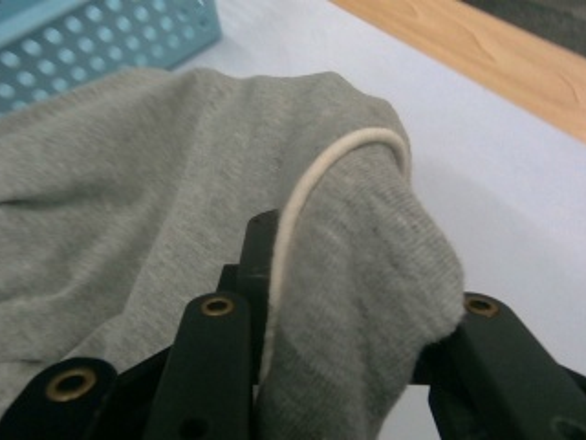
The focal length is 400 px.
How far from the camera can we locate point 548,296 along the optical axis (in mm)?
206

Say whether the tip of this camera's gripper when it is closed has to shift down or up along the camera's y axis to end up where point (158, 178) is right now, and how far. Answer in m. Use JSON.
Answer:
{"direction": "up", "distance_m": 0.027}

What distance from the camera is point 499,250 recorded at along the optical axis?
22.1 cm

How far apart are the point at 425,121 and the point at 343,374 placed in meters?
0.238

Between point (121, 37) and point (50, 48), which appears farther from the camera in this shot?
point (121, 37)

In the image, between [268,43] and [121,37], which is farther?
[268,43]

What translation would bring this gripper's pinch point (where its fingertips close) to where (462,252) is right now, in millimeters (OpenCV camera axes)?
(88, 9, 111)

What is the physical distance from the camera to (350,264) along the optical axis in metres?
0.072

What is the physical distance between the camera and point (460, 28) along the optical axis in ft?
1.132

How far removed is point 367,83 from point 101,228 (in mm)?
218

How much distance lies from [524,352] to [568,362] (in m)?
0.167

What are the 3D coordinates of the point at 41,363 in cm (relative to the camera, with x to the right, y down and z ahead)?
(-8.0, 4.5, 12.3)

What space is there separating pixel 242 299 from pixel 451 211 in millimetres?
194

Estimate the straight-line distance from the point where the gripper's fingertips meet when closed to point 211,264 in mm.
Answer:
38

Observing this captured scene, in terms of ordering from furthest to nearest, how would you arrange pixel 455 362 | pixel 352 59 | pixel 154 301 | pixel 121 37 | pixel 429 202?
pixel 352 59, pixel 121 37, pixel 429 202, pixel 154 301, pixel 455 362

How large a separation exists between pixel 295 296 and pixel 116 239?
11.3cm

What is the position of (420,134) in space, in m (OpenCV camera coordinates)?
(0.085, -0.057, 0.268)

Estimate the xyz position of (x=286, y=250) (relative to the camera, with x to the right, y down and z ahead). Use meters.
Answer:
(-0.001, 0.006, 0.079)

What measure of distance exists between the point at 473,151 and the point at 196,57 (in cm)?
22.8

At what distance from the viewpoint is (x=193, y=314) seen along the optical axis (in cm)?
7.0

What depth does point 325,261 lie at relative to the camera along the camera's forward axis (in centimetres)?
7.3

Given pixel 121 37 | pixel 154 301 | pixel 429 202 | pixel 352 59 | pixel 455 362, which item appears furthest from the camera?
pixel 352 59

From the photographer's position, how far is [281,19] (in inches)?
13.63

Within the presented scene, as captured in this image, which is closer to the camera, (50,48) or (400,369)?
(400,369)

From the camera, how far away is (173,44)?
1.011 ft

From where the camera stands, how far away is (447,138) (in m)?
0.264

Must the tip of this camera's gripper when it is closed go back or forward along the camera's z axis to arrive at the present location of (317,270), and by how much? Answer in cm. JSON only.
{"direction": "back", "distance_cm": 3.9}
